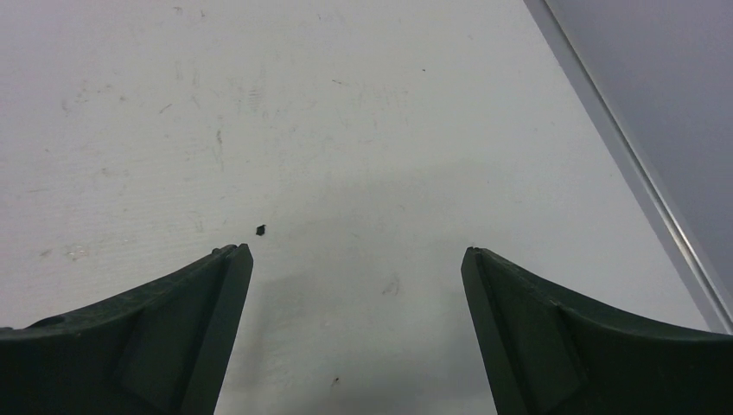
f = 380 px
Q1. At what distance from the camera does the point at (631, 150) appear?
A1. Approximately 28.7 cm

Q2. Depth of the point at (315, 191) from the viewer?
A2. Approximately 21.7 cm

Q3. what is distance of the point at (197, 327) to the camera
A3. Approximately 10.2 cm

